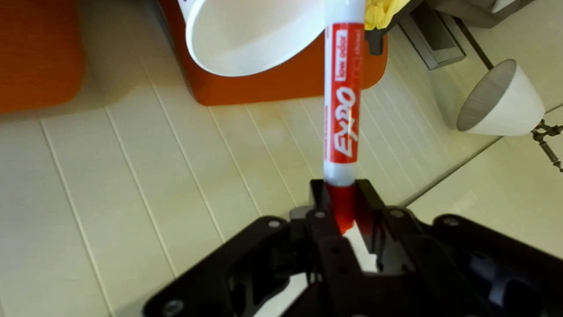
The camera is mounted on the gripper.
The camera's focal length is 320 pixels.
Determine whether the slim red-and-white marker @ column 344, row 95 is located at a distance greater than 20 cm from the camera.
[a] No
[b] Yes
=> [a] No
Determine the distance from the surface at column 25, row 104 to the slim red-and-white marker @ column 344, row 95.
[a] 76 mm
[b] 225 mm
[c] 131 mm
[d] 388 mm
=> [d] 388 mm
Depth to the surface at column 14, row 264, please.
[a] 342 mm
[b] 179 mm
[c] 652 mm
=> [a] 342 mm
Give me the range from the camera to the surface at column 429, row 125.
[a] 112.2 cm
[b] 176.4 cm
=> [a] 112.2 cm
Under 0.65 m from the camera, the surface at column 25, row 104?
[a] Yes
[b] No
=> [a] Yes
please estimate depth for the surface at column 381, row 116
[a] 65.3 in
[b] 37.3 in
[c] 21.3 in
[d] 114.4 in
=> [b] 37.3 in
